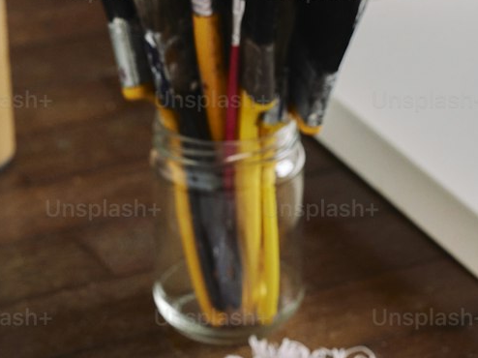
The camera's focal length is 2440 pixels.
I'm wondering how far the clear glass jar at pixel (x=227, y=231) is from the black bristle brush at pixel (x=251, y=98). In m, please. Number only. 0.1
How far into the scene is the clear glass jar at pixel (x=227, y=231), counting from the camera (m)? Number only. 1.4
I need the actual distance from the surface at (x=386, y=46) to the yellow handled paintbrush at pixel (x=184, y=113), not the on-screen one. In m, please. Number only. 0.3
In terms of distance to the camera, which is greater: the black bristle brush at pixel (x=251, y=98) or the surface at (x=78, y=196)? surface at (x=78, y=196)
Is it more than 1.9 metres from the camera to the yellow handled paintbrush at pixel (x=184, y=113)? No
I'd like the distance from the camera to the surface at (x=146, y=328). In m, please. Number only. 1.4
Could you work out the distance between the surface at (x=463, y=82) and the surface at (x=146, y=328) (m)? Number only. 0.3
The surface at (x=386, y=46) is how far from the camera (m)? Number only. 1.6
